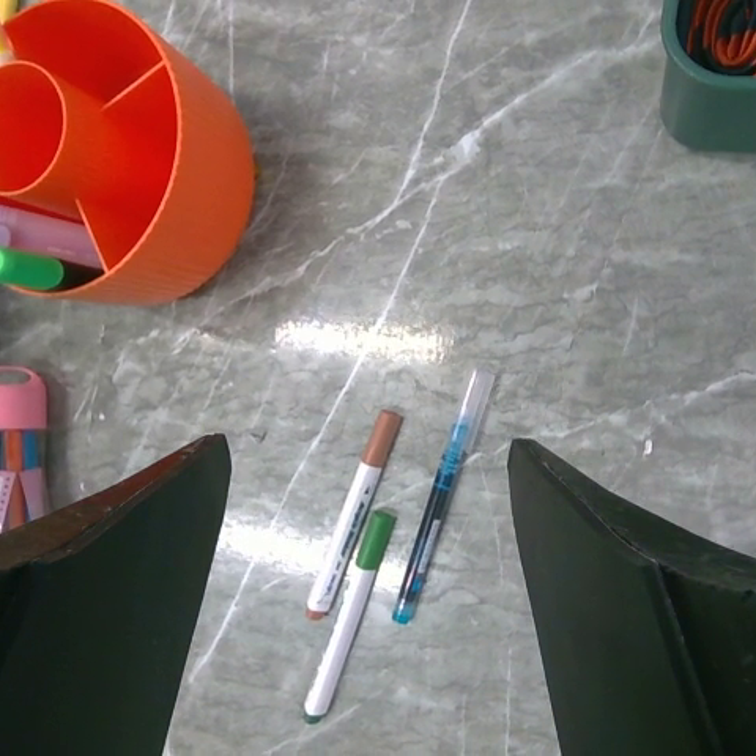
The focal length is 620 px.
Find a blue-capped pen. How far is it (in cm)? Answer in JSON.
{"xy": [474, 402], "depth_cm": 32.5}
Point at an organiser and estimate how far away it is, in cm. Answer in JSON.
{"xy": [103, 133], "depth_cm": 29.0}
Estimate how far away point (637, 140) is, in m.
0.314
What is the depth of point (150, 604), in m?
0.102
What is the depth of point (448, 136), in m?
0.344
